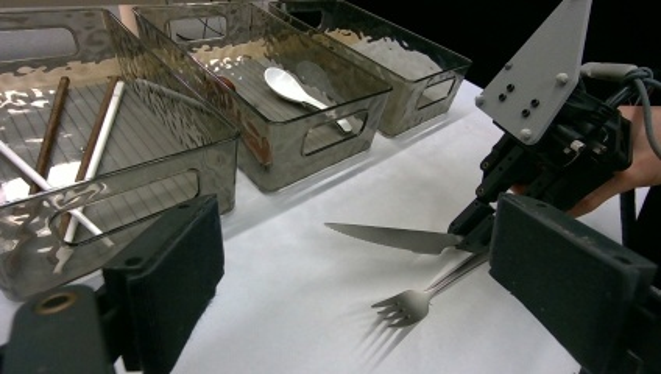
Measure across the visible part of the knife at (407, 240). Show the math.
Physical size ≈ 9.2 cm
Endpoints: (345, 234), (454, 245)
Size in the image = √((454 - 345)² + (245 - 234)²) = 110 px
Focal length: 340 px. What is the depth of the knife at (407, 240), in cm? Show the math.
Depth = focal length · physical size / size in the image = 340 · 9.2 / 110 = 28.4 cm
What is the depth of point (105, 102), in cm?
34.4
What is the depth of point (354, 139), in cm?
35.0
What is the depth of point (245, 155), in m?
0.30
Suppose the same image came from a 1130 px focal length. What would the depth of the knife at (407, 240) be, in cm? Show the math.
Depth = focal length · physical size / size in the image = 1130 · 9.2 / 110 = 94.5 cm
